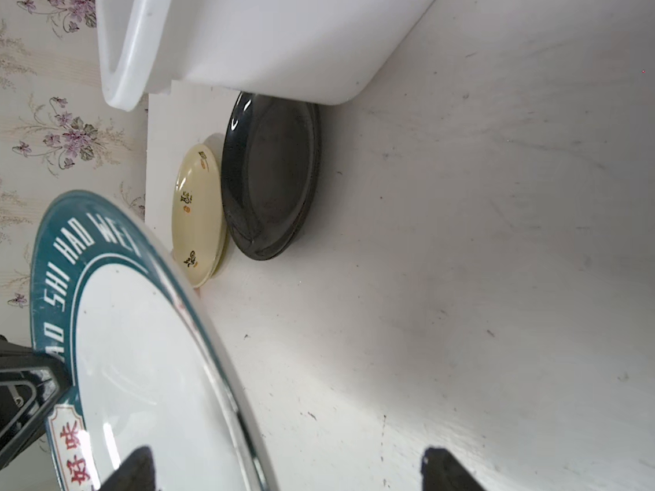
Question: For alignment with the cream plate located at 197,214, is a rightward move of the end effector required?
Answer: No

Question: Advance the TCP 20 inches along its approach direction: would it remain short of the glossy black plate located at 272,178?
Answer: No

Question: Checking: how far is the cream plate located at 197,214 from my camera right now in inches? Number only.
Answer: 18.8

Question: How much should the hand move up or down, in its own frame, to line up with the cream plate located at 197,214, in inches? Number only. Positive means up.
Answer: -3.7

